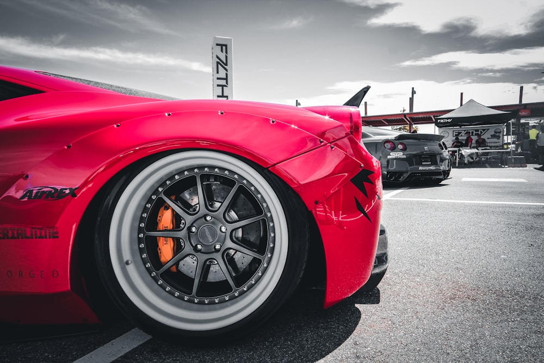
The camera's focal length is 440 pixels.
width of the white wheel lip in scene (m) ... 0.5
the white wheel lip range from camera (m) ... 1.3
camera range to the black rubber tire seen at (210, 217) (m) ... 1.4
